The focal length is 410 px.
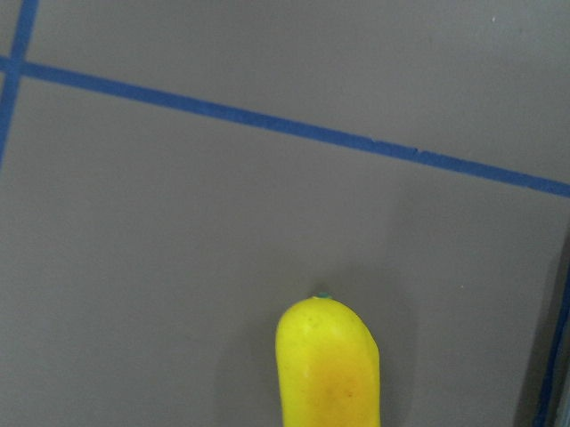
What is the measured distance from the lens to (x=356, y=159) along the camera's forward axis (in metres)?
0.275

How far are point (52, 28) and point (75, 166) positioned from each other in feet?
0.281

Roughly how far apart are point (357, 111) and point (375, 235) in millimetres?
83

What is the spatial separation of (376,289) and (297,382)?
0.276ft

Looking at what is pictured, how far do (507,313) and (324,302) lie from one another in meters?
0.140

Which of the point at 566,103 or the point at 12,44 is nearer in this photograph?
the point at 12,44

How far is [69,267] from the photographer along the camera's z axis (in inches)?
10.20

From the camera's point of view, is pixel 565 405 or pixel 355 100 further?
pixel 565 405

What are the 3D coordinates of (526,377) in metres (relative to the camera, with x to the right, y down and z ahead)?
(0.172, 0.115, 0.294)

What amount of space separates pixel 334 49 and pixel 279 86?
0.044 m

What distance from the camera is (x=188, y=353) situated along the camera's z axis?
0.880ft

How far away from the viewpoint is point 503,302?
0.951ft

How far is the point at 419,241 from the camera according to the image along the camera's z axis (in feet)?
0.924

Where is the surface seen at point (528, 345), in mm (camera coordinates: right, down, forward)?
(173, 92, 293)

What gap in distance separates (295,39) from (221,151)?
8.7cm

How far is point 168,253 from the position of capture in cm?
26.5

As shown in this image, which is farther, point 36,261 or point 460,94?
point 460,94

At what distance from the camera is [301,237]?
0.895ft

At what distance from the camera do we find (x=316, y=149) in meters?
0.271

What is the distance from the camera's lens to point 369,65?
0.895 feet

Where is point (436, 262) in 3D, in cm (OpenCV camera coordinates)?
(10.4, 3.2, 28.4)
